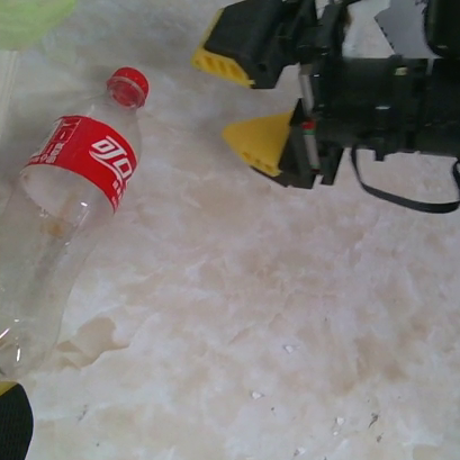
What's the horizontal direction, as seen in this image, that the cap at (129, 77) should be moved to line up with the gripper?
(a) right
(b) left
Answer: a
Would the gripper fingertips overshoot the cap at (129, 77) given a forward move of 60 centimeters?
(a) No
(b) Yes
Answer: b
Should the gripper move down or up in the image if it needs to close in on the cap at (129, 77)?
(a) up
(b) down
Answer: a
